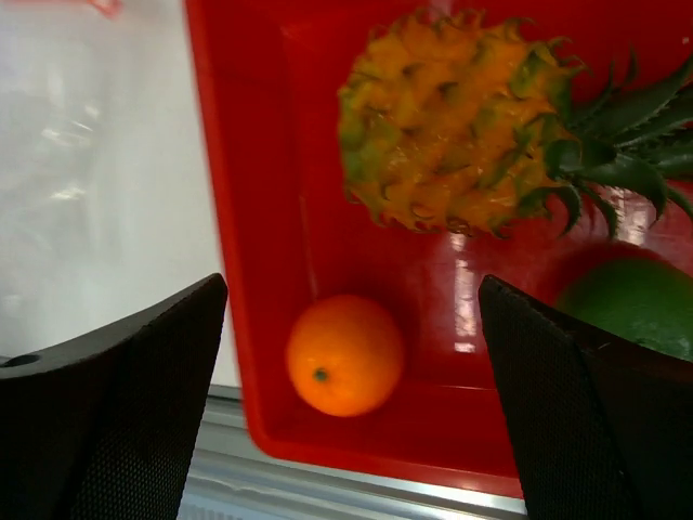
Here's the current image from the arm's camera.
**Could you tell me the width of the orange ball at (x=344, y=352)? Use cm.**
7.5 centimetres wide.

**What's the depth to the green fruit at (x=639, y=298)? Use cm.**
I'd estimate 20.6 centimetres.

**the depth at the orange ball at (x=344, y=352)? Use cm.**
25.7 centimetres, roughly.

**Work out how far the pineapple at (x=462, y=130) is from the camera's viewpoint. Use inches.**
Around 7.4 inches.

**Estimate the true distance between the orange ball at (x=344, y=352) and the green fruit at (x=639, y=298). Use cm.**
Around 16.3 centimetres.

